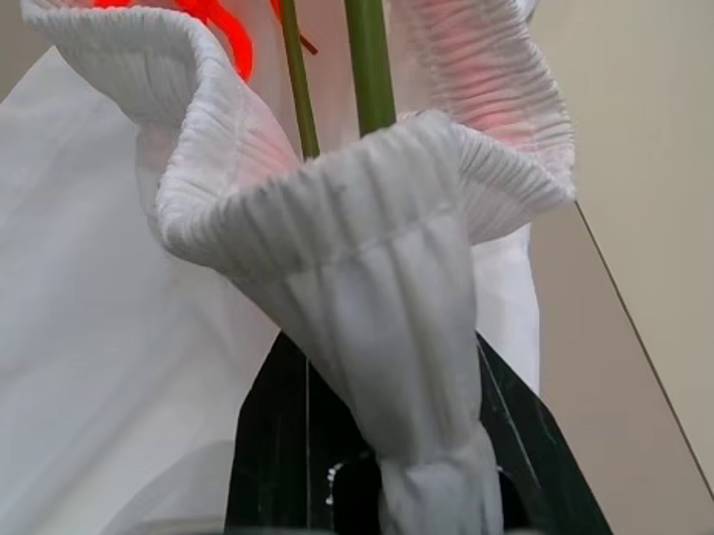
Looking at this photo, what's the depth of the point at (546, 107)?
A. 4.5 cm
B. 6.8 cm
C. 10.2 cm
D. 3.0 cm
C.
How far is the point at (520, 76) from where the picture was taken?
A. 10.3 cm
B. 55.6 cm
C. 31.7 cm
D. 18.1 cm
A.
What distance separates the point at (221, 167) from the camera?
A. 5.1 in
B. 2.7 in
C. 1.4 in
B.
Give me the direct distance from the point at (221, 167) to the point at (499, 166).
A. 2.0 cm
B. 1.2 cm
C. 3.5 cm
C.
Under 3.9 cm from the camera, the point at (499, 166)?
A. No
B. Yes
A.
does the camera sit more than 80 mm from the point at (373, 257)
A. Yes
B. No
B.
